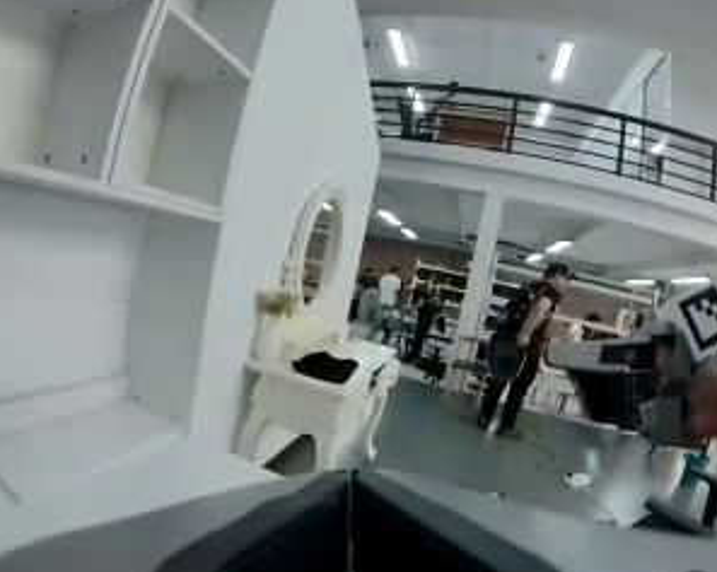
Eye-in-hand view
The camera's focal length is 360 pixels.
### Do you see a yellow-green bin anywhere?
no

